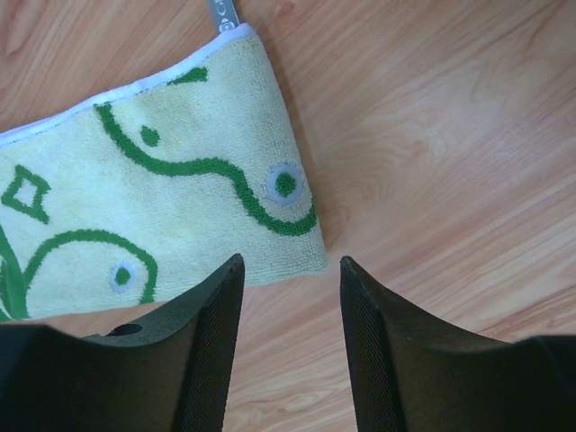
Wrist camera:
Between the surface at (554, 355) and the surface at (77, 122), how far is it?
21.8 centimetres

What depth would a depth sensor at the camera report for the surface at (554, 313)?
18.0 centimetres

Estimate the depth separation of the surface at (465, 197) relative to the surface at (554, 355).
13.9 centimetres

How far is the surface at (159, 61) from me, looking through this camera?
18.3 centimetres

